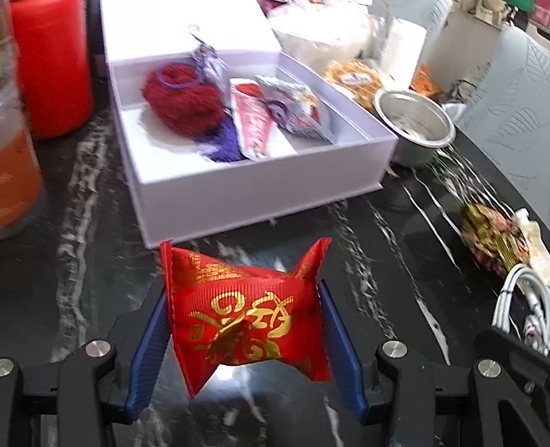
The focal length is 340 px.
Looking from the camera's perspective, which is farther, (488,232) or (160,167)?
(160,167)

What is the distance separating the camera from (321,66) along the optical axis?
0.410 metres

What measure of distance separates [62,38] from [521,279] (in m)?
0.408

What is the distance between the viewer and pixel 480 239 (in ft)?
0.793

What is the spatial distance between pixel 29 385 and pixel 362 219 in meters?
0.265

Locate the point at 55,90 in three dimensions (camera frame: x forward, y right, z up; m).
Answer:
(0.261, -0.214, 0.128)

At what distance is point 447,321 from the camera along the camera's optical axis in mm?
222

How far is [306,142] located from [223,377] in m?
0.248

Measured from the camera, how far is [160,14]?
0.349 meters

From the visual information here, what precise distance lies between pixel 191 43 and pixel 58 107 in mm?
174

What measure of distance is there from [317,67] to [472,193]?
10.04 inches

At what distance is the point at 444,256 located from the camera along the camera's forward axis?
268mm

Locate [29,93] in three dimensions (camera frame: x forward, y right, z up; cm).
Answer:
(24.3, -23.4, 12.2)

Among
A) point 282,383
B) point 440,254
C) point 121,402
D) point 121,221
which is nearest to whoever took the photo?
point 121,402

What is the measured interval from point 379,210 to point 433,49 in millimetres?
2252

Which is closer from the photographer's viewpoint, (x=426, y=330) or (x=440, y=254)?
(x=426, y=330)

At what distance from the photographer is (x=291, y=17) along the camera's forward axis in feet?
1.330

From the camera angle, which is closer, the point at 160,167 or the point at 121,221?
the point at 121,221

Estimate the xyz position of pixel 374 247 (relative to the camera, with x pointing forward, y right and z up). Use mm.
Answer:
(264, 80, -20)

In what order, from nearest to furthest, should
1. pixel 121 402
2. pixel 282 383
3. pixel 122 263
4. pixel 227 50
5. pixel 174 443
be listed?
1. pixel 121 402
2. pixel 174 443
3. pixel 282 383
4. pixel 122 263
5. pixel 227 50

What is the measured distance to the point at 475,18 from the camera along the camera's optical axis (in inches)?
68.78

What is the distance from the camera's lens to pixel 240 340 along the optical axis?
0.097 m

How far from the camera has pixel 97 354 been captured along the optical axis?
0.072 m
